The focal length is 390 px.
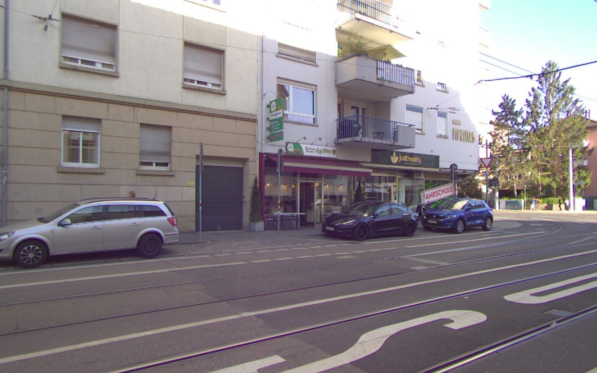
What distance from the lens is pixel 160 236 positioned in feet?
33.8

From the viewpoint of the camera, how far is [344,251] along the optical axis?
10.7 m

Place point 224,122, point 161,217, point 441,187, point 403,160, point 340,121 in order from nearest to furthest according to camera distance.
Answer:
point 161,217, point 224,122, point 340,121, point 403,160, point 441,187

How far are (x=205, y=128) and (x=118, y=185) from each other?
3909 mm

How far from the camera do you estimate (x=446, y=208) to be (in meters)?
18.5

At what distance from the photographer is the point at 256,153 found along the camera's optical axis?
54.6 ft

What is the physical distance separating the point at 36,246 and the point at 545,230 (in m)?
18.9

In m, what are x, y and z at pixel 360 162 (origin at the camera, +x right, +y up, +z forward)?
(3.20, 1.22, 20.46)

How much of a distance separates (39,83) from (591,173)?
7171 centimetres

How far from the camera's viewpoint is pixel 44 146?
11802 mm

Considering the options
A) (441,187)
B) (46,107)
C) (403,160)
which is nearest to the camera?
(46,107)

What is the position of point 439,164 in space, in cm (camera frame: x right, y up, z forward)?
(874, 132, 2468)

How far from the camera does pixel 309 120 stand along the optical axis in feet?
60.2

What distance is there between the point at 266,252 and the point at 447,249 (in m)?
5.01

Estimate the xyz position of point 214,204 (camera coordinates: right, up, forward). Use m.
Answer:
(-3.46, -0.71, 15.79)

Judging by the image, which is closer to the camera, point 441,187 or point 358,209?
point 358,209

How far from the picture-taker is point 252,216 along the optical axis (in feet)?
52.9

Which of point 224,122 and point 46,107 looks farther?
point 224,122

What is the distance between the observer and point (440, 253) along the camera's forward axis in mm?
10096

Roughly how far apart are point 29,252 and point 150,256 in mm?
2688

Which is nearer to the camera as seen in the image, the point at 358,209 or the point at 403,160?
the point at 358,209

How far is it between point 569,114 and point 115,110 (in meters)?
60.6

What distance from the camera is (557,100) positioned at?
189ft
